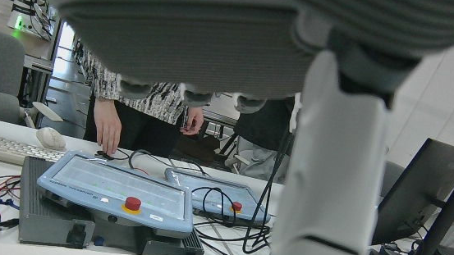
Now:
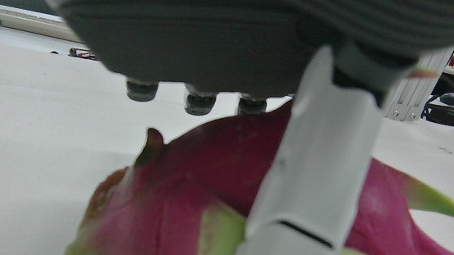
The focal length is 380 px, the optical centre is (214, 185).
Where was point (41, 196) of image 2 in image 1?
out of view
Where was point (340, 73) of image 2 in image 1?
on the gripper
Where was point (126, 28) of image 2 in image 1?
on the gripper
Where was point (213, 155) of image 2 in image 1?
out of view
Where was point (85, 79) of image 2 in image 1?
out of view
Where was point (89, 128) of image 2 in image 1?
out of view
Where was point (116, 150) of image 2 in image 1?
out of view
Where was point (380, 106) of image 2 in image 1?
on the gripper
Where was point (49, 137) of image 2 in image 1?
out of view
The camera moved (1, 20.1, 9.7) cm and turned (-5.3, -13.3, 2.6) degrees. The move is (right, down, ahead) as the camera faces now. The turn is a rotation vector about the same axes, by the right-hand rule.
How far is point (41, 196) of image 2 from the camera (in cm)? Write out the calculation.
Match in image 1: out of view, so can't triangulate
Depth ≈ 23.0 cm
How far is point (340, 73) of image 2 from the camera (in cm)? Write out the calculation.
Match in image 1: it moves with the camera, so can't triangulate
Depth ≈ 7.0 cm
